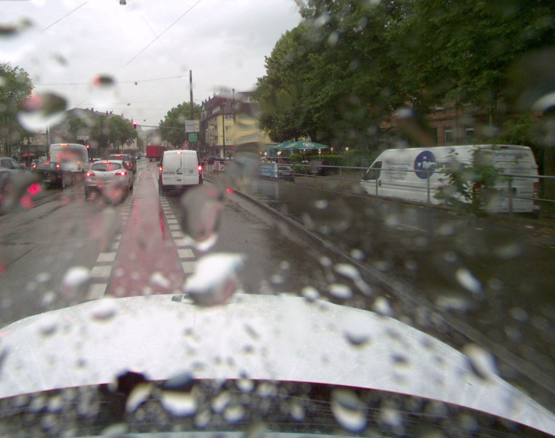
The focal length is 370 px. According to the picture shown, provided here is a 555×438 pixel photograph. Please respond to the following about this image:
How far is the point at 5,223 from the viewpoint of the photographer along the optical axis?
7.79 meters

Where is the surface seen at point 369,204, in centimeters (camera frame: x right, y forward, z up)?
(225, 1040, 44)

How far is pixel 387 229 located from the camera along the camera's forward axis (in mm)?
7296

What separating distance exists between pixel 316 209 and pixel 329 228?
94.2 inches

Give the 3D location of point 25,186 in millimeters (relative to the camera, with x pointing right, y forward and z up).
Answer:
(-9822, 13025, 1110)

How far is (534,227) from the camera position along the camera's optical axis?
7.45 m

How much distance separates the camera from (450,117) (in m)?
37.1

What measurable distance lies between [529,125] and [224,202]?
2069cm

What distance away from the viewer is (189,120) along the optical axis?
142 feet

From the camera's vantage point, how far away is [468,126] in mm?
36101

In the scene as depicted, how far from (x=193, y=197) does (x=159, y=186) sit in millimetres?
1324

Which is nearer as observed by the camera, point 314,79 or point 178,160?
point 178,160

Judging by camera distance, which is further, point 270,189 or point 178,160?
point 270,189

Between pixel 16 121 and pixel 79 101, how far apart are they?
102 ft

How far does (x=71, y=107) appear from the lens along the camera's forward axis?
133ft

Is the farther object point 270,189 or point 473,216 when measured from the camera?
point 270,189

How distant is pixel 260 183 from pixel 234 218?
42.6 feet

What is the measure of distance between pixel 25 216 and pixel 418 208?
32.6 ft

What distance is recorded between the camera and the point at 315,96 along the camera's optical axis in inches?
852

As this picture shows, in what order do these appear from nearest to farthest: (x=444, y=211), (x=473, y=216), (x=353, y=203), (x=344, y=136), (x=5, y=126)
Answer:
(x=473, y=216) → (x=444, y=211) → (x=353, y=203) → (x=344, y=136) → (x=5, y=126)

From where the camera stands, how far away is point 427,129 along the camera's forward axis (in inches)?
1567

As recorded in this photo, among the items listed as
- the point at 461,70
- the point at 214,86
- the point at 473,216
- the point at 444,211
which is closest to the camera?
the point at 473,216

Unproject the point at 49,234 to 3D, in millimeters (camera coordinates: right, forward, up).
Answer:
(-4479, 6774, -362)
